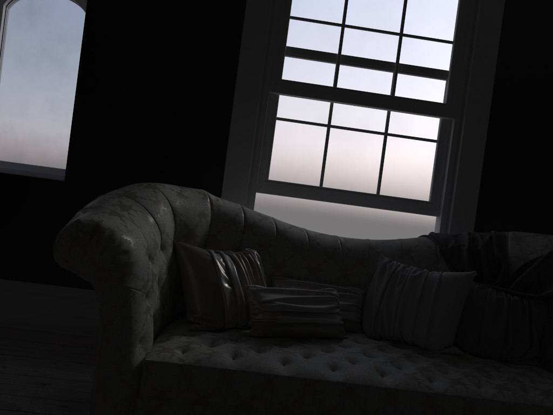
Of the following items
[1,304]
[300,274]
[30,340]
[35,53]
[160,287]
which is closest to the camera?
[160,287]

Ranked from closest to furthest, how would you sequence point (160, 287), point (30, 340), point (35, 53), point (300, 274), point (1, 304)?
point (160, 287), point (300, 274), point (30, 340), point (1, 304), point (35, 53)

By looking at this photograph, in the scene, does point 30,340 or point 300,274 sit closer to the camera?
point 300,274

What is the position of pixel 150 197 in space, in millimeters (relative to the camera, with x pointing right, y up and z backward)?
(-627, 97, -2382)

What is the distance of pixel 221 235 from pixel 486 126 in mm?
2118

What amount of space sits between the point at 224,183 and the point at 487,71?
6.78ft

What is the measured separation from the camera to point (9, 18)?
12.2 feet

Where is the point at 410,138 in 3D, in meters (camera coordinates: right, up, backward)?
(0.99, 0.58, -3.54)

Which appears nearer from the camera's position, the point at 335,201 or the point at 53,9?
the point at 335,201

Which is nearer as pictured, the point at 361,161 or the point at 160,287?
the point at 160,287

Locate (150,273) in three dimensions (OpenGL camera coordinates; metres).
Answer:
(-0.54, -0.24, -2.06)

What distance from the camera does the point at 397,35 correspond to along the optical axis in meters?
3.47

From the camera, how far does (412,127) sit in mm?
3547

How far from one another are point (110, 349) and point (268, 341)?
73 centimetres

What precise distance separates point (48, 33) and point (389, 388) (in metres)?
3.58

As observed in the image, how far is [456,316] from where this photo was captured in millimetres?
2506

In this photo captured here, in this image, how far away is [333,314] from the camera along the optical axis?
2.45m

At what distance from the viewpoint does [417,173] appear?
356 centimetres

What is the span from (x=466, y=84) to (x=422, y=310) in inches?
73.9

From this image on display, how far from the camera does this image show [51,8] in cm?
374

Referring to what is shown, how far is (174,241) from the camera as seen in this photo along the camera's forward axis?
249 centimetres

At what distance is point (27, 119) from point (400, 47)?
2.89 meters

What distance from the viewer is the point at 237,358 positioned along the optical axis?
6.58 ft
